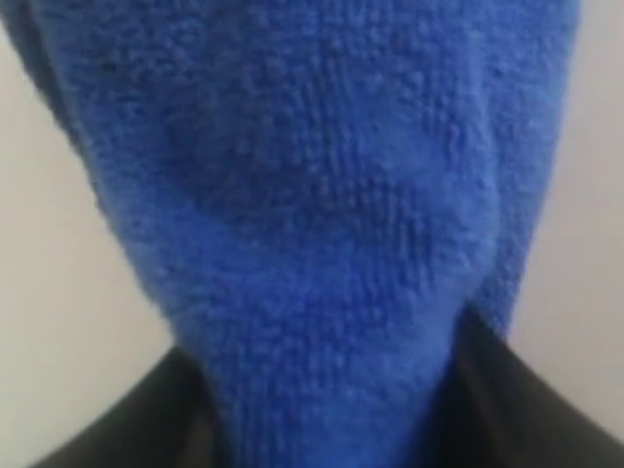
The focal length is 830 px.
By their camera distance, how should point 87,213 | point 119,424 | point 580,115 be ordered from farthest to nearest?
point 87,213
point 580,115
point 119,424

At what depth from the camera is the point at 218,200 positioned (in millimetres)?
93

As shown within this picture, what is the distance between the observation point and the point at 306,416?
0.301 ft

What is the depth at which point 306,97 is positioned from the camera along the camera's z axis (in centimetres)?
8.8

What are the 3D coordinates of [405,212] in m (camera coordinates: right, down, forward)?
(0.010, -0.002, 0.091)

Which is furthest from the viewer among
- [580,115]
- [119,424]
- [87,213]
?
[87,213]

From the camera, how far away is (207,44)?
89 millimetres

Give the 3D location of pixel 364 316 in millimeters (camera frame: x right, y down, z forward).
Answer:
(6, 9, 91)

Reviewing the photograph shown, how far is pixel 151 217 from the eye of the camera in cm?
9.5

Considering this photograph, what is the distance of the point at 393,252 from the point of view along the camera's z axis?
0.091m

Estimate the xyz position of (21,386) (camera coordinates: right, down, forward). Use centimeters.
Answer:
(-6.3, 3.3, 18.8)

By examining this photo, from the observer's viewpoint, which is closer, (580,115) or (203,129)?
(203,129)

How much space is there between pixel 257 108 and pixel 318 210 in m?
0.013

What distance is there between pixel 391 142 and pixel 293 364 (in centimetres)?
2.6

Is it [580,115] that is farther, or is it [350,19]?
[580,115]

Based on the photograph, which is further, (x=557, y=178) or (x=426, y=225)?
(x=557, y=178)

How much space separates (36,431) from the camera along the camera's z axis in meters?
0.190

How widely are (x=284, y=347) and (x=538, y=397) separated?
0.027 meters

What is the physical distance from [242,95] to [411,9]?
0.021 meters

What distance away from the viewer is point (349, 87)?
88 millimetres

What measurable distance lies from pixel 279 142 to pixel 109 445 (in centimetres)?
3.4

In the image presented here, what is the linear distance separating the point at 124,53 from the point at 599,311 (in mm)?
81

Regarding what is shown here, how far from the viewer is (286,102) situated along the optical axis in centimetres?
8.8
